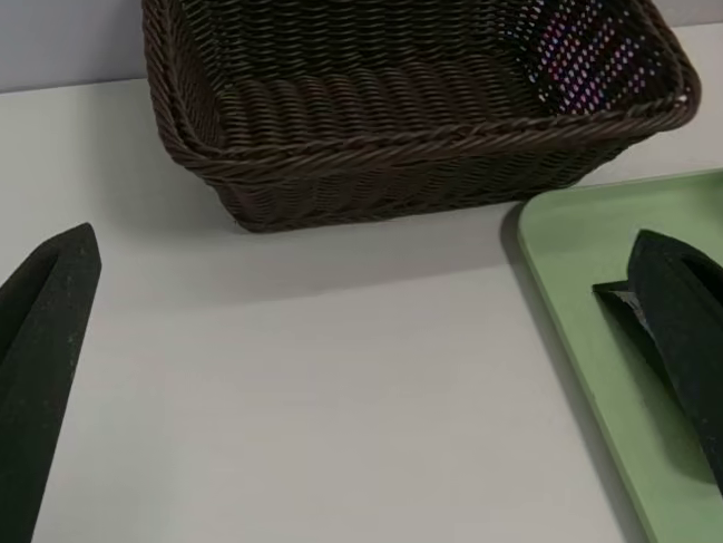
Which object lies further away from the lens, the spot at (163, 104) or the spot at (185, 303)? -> The spot at (185, 303)
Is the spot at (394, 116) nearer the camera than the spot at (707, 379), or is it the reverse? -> The spot at (707, 379)
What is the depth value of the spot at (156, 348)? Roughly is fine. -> 40 cm
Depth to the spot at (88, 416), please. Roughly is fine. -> 37 cm
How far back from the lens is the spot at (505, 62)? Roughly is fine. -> 54 cm
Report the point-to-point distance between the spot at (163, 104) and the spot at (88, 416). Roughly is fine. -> 17 cm
